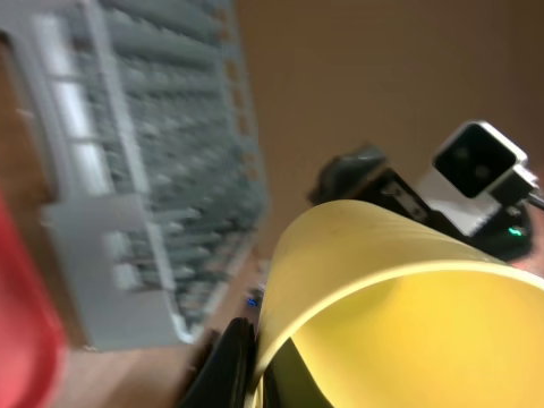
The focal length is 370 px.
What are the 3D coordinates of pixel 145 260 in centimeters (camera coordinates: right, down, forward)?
(-11.5, 5.1, 33.1)

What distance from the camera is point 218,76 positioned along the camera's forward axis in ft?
2.155

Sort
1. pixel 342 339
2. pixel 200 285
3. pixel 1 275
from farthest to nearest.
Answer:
1. pixel 200 285
2. pixel 1 275
3. pixel 342 339

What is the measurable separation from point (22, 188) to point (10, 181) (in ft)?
0.039

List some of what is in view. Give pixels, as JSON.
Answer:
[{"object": "cup", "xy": [430, 306]}]

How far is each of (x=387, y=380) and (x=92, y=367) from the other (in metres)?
0.349

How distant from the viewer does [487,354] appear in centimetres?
9.8

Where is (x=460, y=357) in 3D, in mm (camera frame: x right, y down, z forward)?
(53, 43, 104)

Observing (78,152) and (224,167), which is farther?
(224,167)

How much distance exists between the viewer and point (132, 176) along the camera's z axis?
0.310 meters

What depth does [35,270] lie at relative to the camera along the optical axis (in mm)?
313

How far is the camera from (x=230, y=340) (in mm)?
76

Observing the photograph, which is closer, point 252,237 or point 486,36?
point 252,237

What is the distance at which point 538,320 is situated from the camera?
0.084 metres

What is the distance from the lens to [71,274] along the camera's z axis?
34.3cm

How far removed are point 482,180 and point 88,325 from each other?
0.369m

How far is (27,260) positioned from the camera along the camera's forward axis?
301mm
